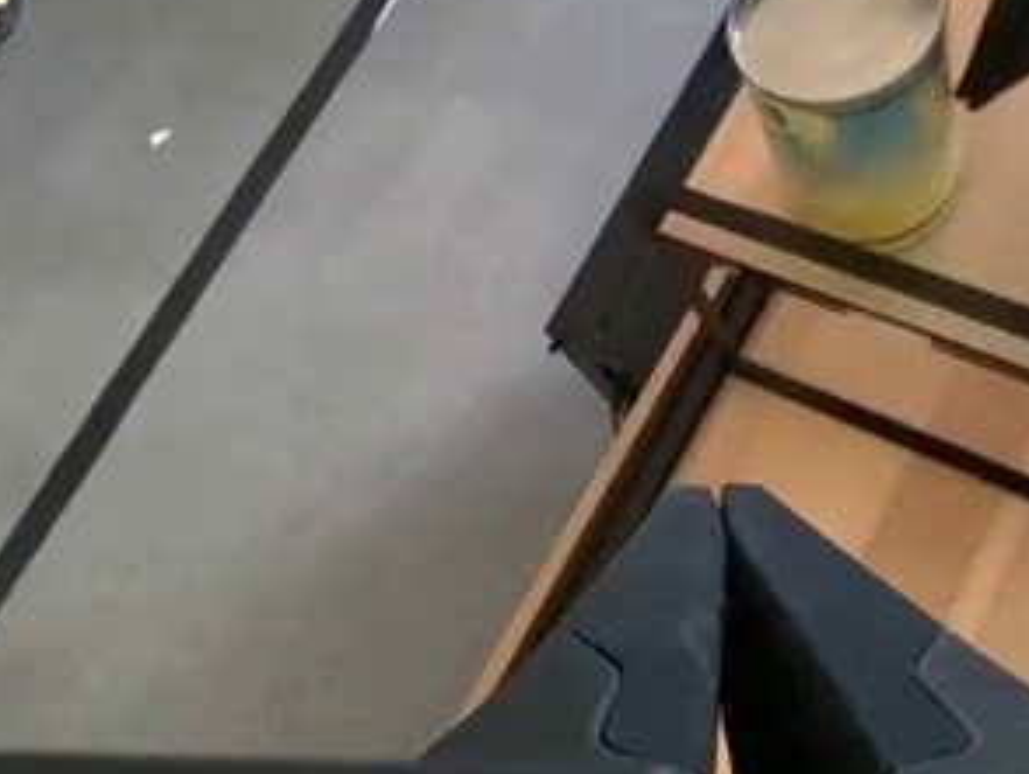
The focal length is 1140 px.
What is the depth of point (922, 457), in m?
0.534
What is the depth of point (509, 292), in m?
1.716
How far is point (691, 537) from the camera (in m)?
0.092
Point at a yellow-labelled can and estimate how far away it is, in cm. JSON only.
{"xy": [841, 5], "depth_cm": 35.4}
